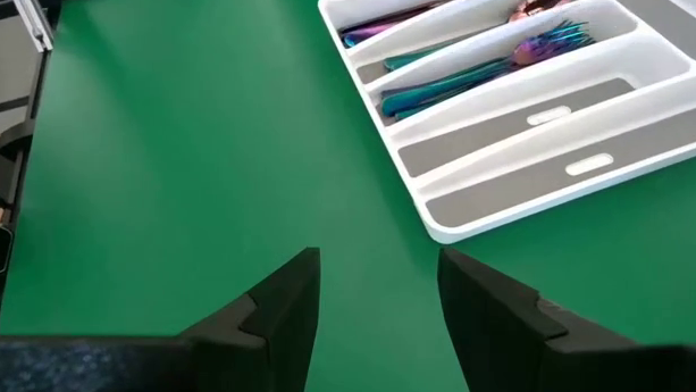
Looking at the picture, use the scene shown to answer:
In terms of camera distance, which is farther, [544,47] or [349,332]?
[544,47]

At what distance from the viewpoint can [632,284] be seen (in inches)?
10.07

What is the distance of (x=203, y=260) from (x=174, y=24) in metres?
0.345

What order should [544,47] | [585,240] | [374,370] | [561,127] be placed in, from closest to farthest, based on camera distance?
[374,370] → [585,240] → [561,127] → [544,47]

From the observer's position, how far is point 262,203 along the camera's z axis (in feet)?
1.046

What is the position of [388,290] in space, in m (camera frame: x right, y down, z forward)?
(0.030, 0.069, 0.270)

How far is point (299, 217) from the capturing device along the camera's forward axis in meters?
0.308

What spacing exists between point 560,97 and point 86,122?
485mm

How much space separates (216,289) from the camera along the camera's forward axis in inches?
11.10

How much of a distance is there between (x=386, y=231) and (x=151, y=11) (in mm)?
453

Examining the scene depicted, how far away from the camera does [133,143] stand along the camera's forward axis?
0.370 metres

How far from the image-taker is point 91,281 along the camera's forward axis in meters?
0.295

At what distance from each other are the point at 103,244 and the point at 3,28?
46.7cm

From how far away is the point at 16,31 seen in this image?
52.3 cm

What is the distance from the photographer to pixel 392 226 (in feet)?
0.972

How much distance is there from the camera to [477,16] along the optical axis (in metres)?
0.395

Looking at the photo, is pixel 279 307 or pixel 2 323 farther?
pixel 2 323

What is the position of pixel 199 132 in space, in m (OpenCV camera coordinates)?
(-0.150, -0.064, 0.369)

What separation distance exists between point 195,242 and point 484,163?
247 millimetres

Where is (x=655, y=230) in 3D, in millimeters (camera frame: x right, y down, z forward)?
(231, 26, 275)

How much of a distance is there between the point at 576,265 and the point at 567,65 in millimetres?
181

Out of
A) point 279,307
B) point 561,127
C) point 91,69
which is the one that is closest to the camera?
point 279,307
